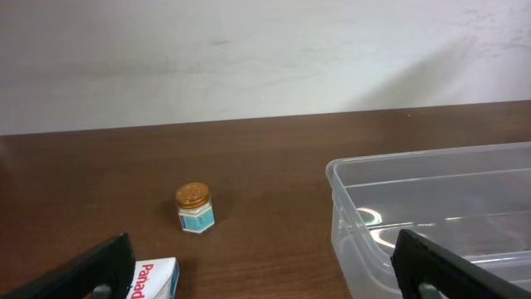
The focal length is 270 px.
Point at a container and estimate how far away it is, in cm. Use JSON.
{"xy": [192, 195], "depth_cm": 30.8}
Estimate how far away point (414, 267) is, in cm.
8.3
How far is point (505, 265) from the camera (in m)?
0.175
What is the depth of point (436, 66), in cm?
61.0
